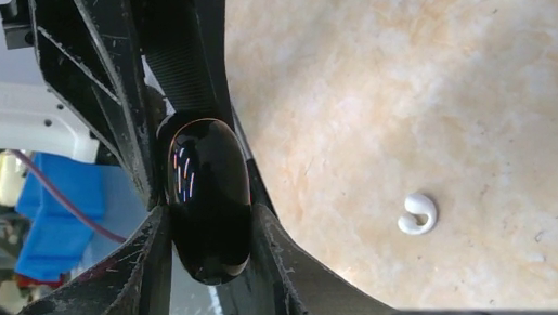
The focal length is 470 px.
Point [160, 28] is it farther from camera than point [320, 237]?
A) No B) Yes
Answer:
A) No
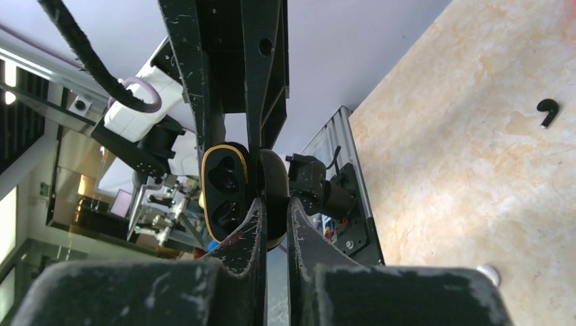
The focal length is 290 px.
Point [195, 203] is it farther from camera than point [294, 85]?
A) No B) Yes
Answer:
B) Yes
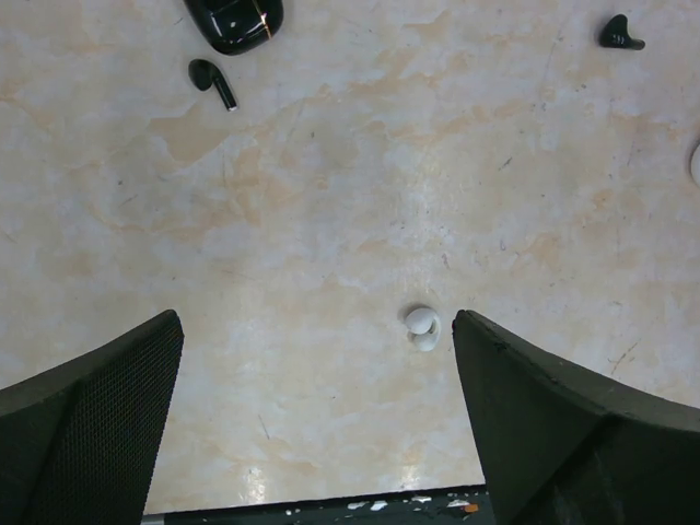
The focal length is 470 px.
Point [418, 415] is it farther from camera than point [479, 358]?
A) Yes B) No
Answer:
A) Yes
